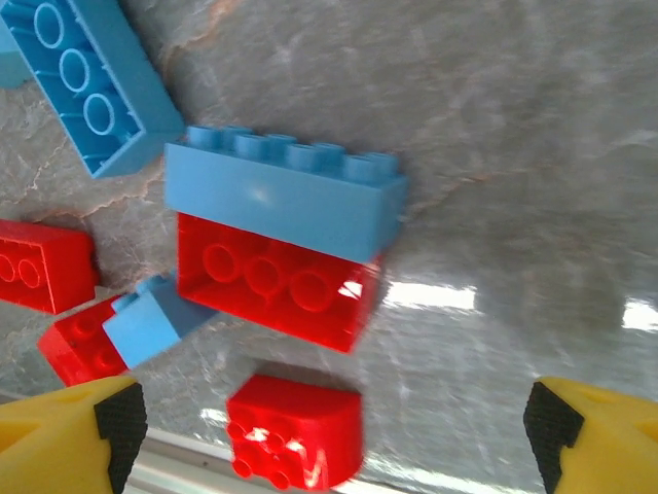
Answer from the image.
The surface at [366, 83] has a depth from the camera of 11.8 centimetres.
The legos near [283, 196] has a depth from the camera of 10.2 centimetres.
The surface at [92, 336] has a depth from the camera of 16.0 centimetres.
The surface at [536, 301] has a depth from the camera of 11.6 centimetres.
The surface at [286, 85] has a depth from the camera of 12.7 centimetres.
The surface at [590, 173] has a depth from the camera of 10.2 centimetres.
